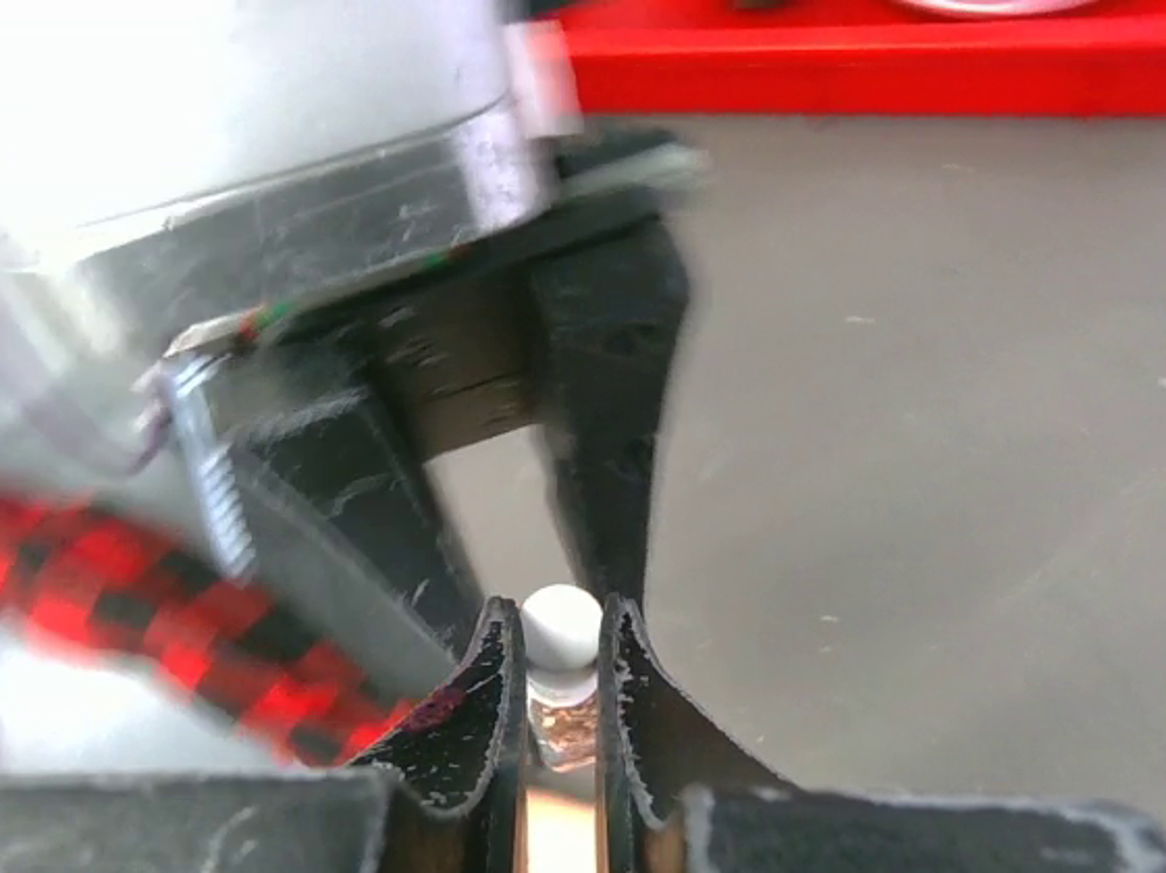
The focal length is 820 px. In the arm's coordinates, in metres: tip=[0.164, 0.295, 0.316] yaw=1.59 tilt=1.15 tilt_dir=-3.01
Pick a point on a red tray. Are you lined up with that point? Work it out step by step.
Red tray: at (811, 57)
Going straight down, the gripper lands at: (712, 686)
Gap right in the image ~ 0.070 m
Gap up in the image ~ 0.318 m
Image right, in the arm's axes = (cos(yaw), sin(yaw)) = (cos(1.59), sin(1.59)) = (-0.019, 1.000)
Image up, in the arm's axes = (-sin(yaw), cos(yaw)) = (-1.000, -0.019)
Move = gap right * image right + gap up * image up = 0.070 * (-0.019, 1.000) + 0.318 * (-1.000, -0.019) = (-0.319, 0.064) m
New position = tip + move = (0.164, 0.295) + (-0.319, 0.064) = (-0.155, 0.359) m
Distance to move = sqrt((-0.319)**2 + 0.064**2) = 0.325 m
Lined up (within 0.02 m)? 0.325 >= 0.02, so no
